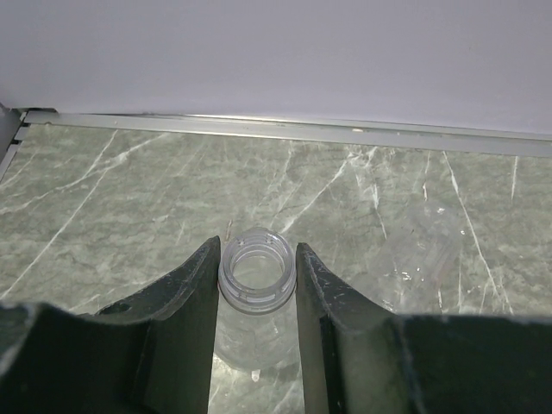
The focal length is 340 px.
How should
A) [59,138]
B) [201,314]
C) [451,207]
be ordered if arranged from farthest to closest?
[59,138] → [451,207] → [201,314]

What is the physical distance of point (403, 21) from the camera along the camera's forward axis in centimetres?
31.0

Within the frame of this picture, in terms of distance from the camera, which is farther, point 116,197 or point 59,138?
point 59,138

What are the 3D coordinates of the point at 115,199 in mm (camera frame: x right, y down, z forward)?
(-184, -11, 388)

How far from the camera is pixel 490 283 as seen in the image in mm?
346

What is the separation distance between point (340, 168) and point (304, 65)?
12.5cm

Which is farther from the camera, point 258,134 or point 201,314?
point 258,134

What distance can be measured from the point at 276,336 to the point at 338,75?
0.28 metres

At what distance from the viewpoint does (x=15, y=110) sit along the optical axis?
456mm

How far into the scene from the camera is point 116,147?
0.42 m

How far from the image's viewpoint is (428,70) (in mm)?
356

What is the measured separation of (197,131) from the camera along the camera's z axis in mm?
434

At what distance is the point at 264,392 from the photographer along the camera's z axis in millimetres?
300

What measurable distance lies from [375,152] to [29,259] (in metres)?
0.41

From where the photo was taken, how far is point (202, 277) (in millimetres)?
102

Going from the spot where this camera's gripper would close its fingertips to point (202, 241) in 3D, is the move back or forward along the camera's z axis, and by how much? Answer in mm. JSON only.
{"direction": "forward", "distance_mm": 216}

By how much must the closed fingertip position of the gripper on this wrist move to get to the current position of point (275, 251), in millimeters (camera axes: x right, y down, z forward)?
(6, 1, 1)

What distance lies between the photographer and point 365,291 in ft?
1.12

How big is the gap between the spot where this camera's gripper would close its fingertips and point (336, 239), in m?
0.23

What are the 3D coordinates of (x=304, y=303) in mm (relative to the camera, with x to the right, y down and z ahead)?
(9, 29, 104)

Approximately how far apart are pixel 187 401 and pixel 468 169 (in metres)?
0.43

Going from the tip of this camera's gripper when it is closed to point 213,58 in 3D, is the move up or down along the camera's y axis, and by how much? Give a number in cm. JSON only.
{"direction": "up", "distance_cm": 18.2}

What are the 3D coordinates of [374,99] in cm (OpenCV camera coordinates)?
(11.9, -13.1, 40.2)

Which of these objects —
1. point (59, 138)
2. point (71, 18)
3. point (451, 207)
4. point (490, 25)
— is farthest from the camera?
point (59, 138)

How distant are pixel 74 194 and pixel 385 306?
14.45 inches

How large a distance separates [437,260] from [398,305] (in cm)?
6.8

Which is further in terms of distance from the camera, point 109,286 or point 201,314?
point 109,286
